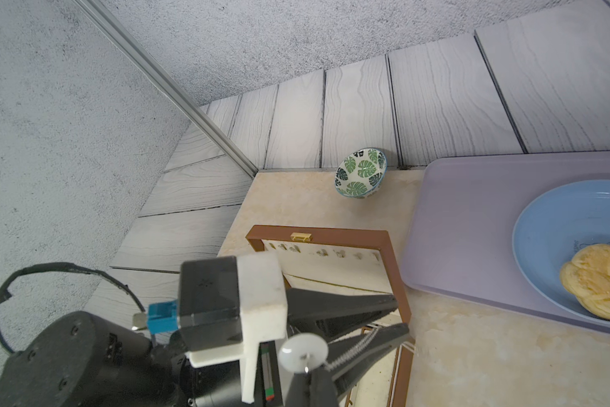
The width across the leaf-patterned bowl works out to four inches.
